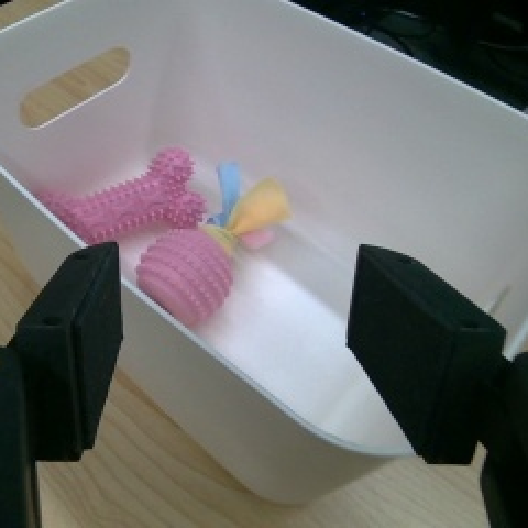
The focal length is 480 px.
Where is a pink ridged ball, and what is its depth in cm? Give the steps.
Location: (183, 269)
Edge pixels: (153, 244), (223, 301)
Span in the image = sqrt((223 - 153)**2 + (301 - 244)**2) = 90 px
True span ~ 5.4 cm
Distance from the camera = focal length * true span / span in the image = 480 * 5.4 / 90 = 28.8 cm
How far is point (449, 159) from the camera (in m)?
0.244
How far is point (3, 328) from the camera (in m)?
0.309
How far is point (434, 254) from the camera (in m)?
0.272
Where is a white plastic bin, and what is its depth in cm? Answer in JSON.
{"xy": [419, 170], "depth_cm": 25.9}
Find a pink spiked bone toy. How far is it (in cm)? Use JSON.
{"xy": [150, 199], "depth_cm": 31.7}
